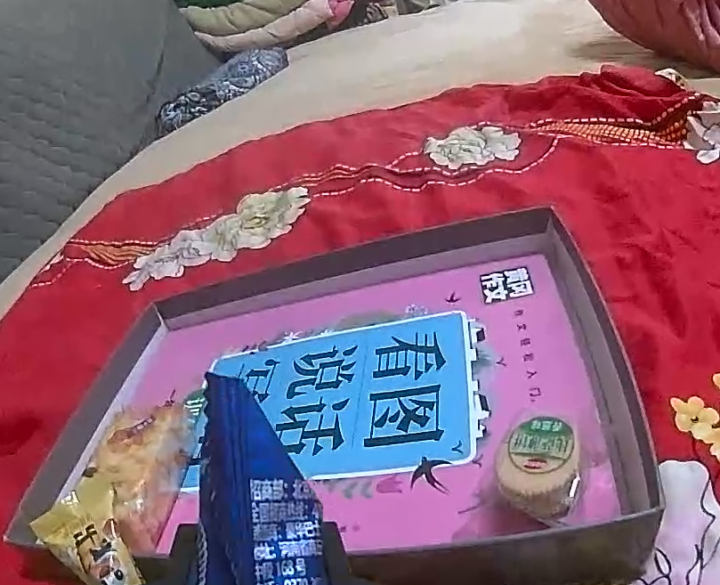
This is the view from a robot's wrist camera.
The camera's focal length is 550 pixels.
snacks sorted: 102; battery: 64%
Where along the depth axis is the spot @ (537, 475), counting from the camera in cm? 18.1
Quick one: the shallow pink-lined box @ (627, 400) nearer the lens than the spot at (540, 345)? Yes
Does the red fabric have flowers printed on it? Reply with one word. Yes
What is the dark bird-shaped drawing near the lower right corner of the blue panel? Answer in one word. Swallow
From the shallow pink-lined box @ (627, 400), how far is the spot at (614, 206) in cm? 20.1
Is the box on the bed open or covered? The box is open, with no cover over the top.
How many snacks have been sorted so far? 102 snacks
